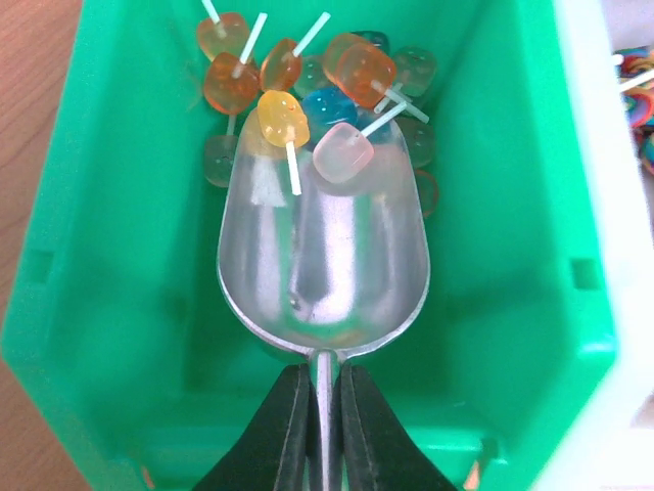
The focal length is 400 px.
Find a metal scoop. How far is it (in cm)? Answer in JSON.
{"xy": [322, 266], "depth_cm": 12.5}
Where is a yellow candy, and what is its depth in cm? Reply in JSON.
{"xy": [283, 118], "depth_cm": 14.2}
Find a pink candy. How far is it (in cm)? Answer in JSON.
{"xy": [342, 153], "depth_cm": 14.2}
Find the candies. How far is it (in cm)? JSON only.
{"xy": [353, 72], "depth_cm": 14.3}
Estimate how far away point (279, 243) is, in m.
0.127
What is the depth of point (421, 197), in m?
0.158
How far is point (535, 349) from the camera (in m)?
0.094
